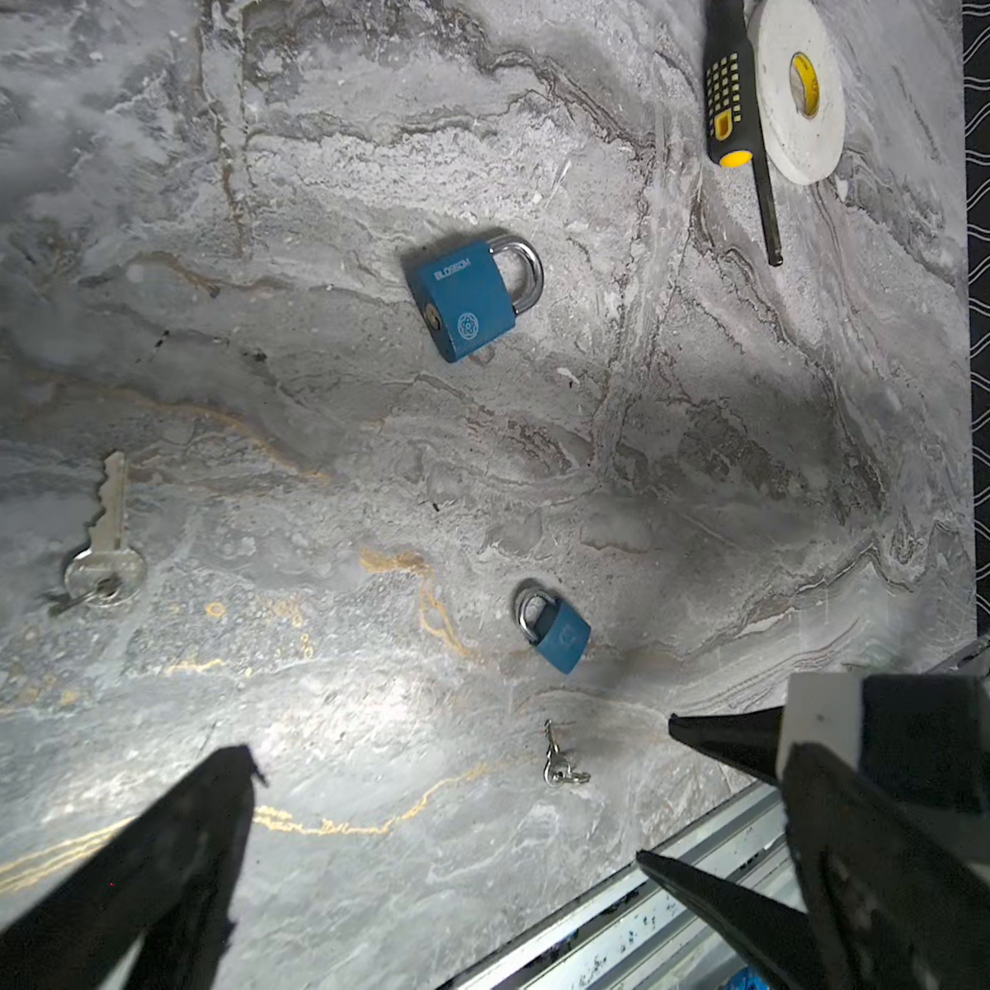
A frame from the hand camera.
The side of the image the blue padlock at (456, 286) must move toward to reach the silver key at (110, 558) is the left.
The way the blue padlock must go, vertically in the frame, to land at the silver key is down.
